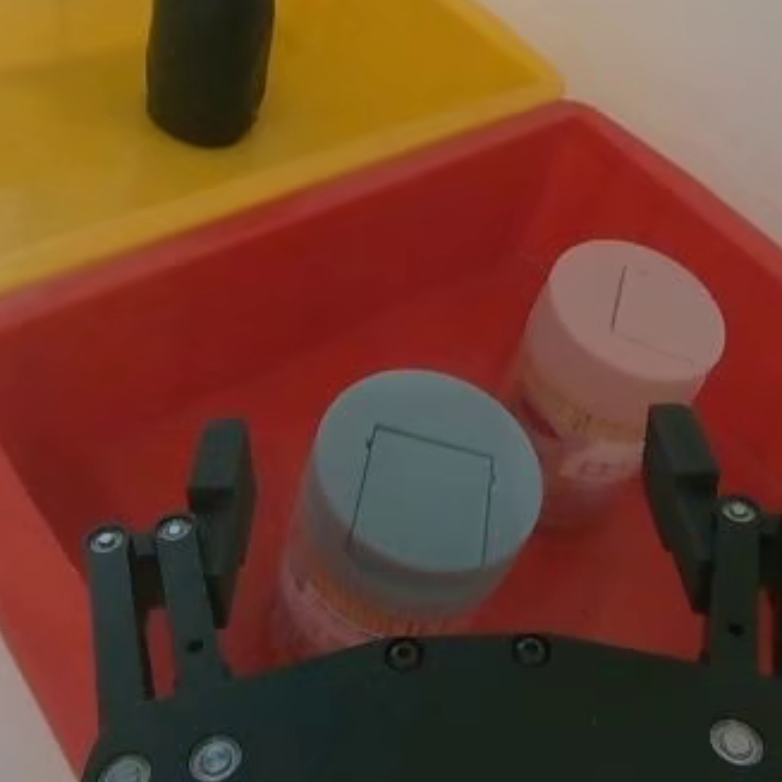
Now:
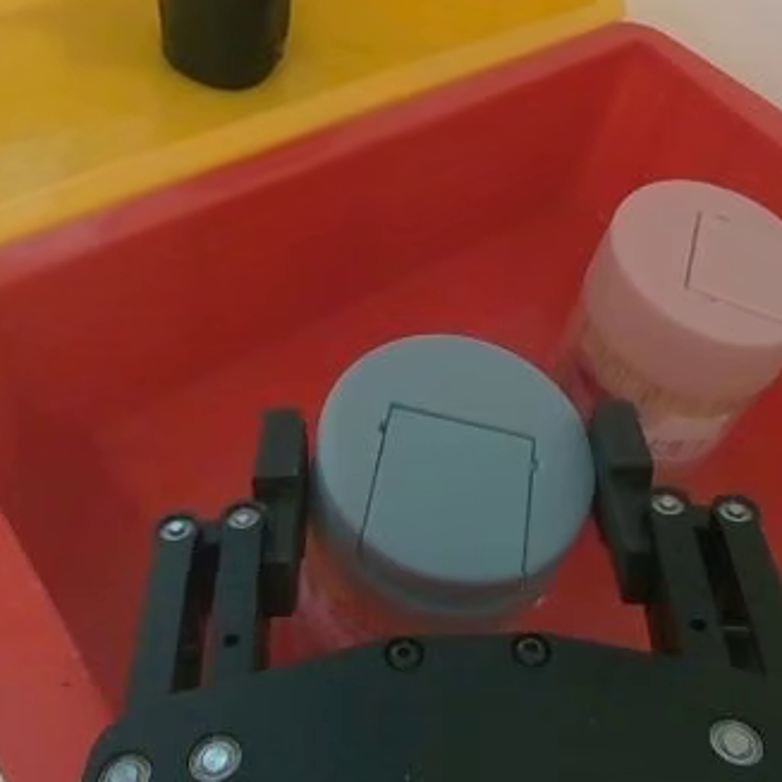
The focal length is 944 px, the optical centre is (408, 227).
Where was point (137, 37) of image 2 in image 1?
[124, 98]
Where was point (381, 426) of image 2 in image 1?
[367, 444]
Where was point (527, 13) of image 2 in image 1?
[479, 88]
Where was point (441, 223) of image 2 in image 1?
[401, 274]
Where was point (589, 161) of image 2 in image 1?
[532, 221]
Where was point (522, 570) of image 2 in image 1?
[481, 563]
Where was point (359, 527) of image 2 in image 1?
[349, 528]
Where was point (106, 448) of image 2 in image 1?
[102, 469]
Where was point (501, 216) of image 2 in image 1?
[453, 268]
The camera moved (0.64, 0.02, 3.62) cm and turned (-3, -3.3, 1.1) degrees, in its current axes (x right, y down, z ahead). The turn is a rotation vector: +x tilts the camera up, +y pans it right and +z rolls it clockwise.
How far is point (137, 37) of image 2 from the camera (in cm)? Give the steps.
Match in image 1: (124, 98)
Lens distortion: small
Corrected for the turn = (124, 98) rotated by (3, 3.3, -1.1) degrees = (177, 55)
Disparity in x = 177 - 137 = 40 px
Pixels from centre = 177 - 408 = -231 px
Depth = (focal length × move right - pixels from centre × move ahead) / disparity = (944 × 0.64 - (-231) × 3.62) / 40 = (604.16 - (-836.22)) / 40 = 1440.38 / 40 = 36.0 cm
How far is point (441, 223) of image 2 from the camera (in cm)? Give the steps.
Match in image 1: (401, 274)
Lens distortion: small
Corrected for the turn = (401, 274) rotated by (3, 3.3, -1.1) degrees = (456, 224)
Disparity in x = 456 - 441 = 15 px
Pixels from centre = 456 - 408 = 48 px
Depth = (focal length × move right - pixels from centre × move ahead) / disparity = (944 × 0.64 - 48 × 3.62) / 15 = (604.16 - 173.76) / 15 = 430.4 / 15 = 28.7 cm
